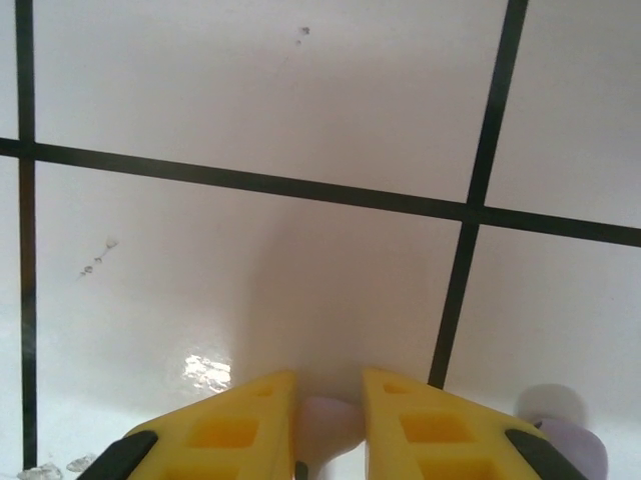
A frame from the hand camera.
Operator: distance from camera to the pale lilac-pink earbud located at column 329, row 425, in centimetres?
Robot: About 9.2 cm.
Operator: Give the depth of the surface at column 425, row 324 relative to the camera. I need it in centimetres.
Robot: About 9.1 cm.
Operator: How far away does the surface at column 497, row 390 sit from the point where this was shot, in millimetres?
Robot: About 93 mm.
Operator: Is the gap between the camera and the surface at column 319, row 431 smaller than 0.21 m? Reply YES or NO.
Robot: YES.
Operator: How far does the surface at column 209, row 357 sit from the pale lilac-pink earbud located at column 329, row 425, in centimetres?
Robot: About 3.3 cm.
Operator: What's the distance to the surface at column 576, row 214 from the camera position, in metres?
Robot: About 0.084 m.
